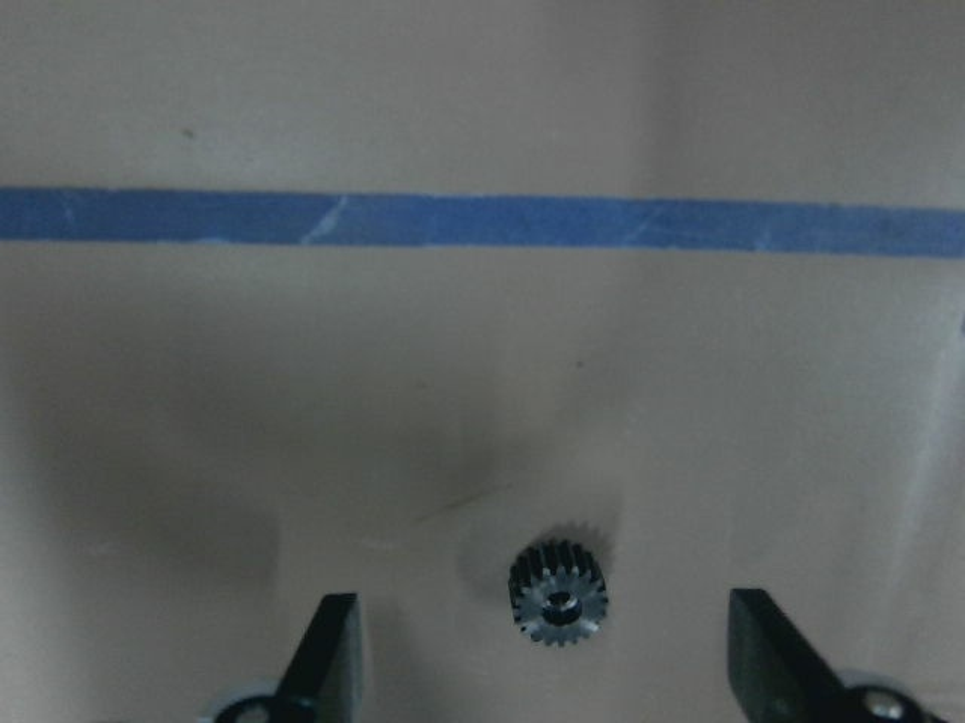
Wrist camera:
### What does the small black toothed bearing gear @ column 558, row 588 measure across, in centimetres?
About 2.1cm across.

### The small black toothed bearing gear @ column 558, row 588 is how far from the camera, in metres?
0.154m or so.

